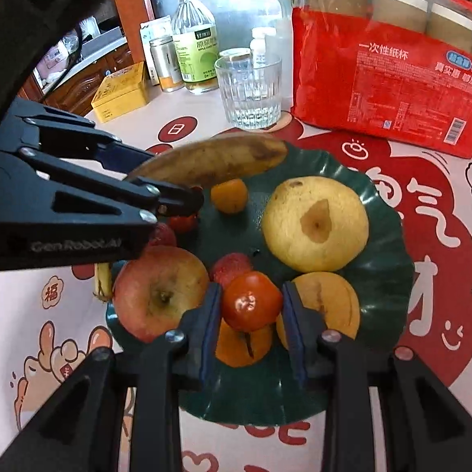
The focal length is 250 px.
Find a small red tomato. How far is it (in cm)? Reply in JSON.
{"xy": [252, 301], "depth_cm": 10.7}
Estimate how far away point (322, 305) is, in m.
0.117
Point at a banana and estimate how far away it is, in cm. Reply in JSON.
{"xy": [209, 160], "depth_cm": 14.6}
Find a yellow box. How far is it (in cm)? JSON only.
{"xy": [121, 92], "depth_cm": 34.7}
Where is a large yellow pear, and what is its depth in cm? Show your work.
Location: (314, 223)
Edge pixels: (261, 226), (368, 221)
Apparent size = √((368 - 261)² + (226 - 221)²) = 107 px
Physical size ≈ 7.0 cm
Distance = focal length × physical size / apparent size = 250 × 7.0 / 107 = 16.4 cm
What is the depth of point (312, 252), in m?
0.145
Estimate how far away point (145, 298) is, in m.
0.125
